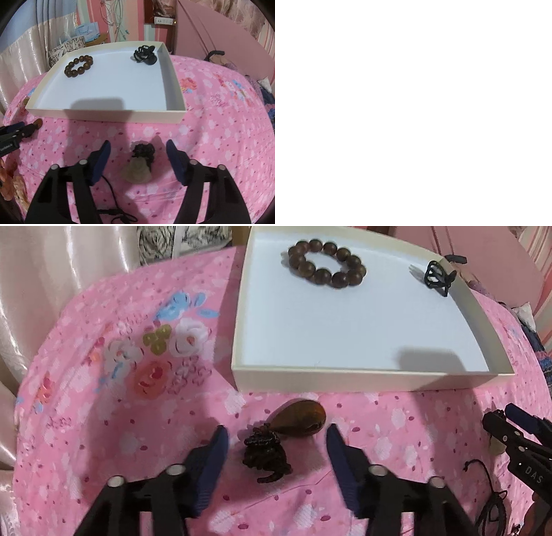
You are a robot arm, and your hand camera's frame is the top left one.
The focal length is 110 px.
### So which is further, the white tray at (x=106, y=114) or point (x=168, y=183)?
the white tray at (x=106, y=114)

### From the camera's point of view, which is nearer: the black knot at (x=144, y=150) or point (x=199, y=124)?
the black knot at (x=144, y=150)

### In this picture, how far from the camera is point (x=92, y=135)?
5.7 inches

### how far away is point (x=118, y=150) from the camera in this shot
5.2 inches

